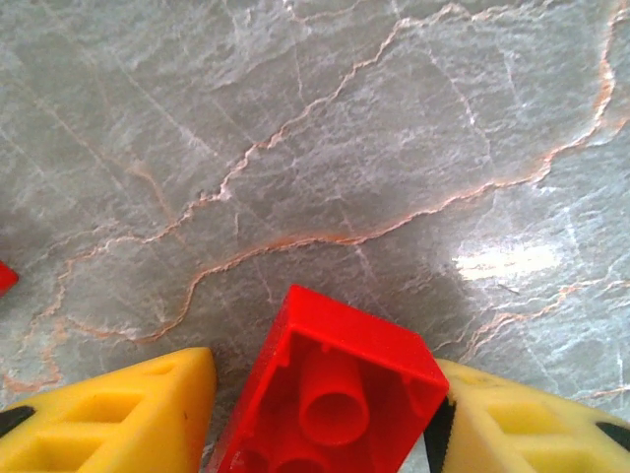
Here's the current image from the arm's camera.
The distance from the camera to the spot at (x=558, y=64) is three inches.
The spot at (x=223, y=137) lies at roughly three inches from the camera.
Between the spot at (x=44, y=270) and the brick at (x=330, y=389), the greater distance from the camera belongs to the spot at (x=44, y=270).
